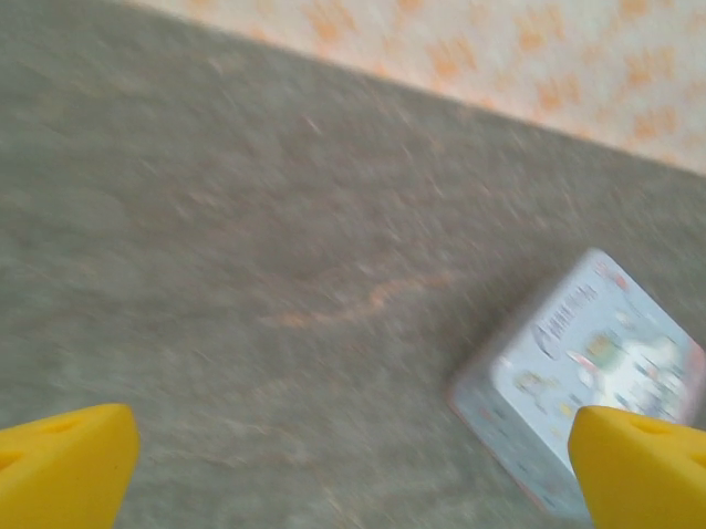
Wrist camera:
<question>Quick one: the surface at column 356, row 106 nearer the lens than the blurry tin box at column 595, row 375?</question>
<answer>no</answer>
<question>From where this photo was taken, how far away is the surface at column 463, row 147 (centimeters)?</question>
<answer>approximately 49.0 cm</answer>
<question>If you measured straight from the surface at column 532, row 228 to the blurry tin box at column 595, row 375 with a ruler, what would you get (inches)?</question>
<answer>approximately 7.6 in</answer>
